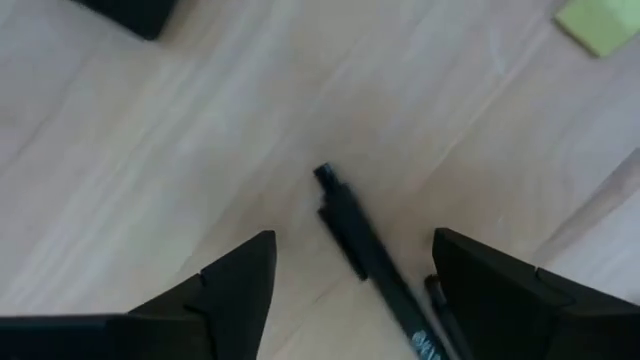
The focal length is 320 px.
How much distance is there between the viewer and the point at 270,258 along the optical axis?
0.319 ft

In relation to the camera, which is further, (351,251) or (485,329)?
(351,251)

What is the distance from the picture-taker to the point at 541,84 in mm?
99

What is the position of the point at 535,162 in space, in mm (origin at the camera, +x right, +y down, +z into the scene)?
(68, -7, 103)

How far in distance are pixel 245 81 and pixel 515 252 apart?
4.13 inches

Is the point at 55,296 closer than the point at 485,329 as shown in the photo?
No

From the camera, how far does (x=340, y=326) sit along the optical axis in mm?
113

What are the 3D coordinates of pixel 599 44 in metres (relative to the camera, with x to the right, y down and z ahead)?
(0.084, -0.042, 0.097)

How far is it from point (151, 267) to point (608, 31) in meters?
0.164

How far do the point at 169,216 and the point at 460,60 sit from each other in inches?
4.19

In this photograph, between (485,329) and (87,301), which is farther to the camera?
(87,301)

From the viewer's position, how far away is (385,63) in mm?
100

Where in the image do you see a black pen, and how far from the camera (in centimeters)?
(375, 259), 10.7 centimeters

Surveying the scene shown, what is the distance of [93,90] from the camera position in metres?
0.103

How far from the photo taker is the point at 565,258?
108mm

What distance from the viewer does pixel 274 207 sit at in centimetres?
10.7

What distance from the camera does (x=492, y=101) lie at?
10.0cm

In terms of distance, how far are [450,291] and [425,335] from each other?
26 millimetres
